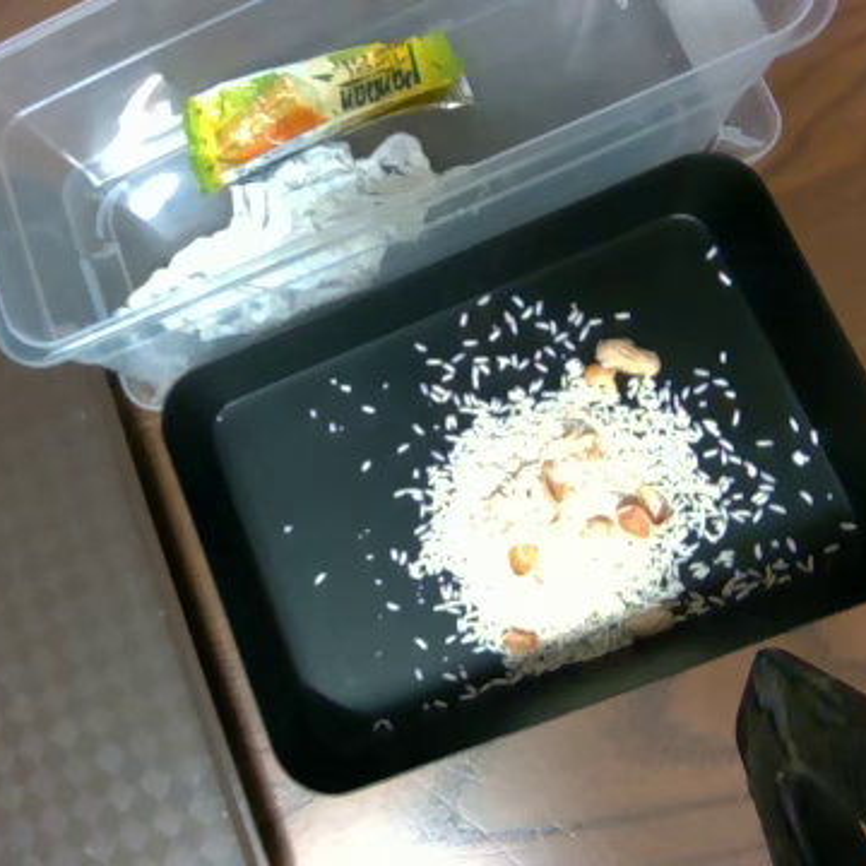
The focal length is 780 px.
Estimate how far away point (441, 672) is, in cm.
34.4
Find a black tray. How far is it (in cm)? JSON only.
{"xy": [669, 251], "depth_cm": 35.4}
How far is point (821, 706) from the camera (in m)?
0.07
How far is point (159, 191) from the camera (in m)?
0.38
